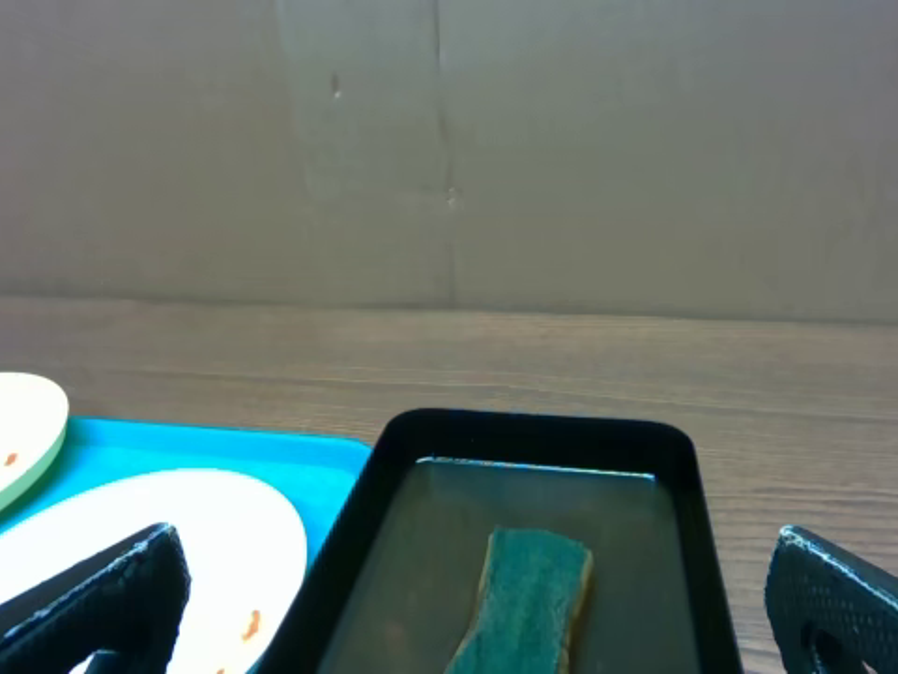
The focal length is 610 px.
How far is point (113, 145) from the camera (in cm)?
64.4
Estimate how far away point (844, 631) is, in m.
0.076
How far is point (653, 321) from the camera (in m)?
0.608
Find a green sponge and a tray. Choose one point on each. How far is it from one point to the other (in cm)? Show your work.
Green sponge: at (539, 562), depth: about 29.5 cm
Tray: at (472, 470), depth: about 40.0 cm
Difference across the image: about 3.9 cm
Depth difference = 40.0 - 29.5 = 10.5 cm
Straight-line distance = sqrt(difference across the image^2 + depth difference^2) = sqrt(3.9^2 + 10.5^2) = 11.2 cm
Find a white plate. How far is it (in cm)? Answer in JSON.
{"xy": [236, 521], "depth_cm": 35.4}
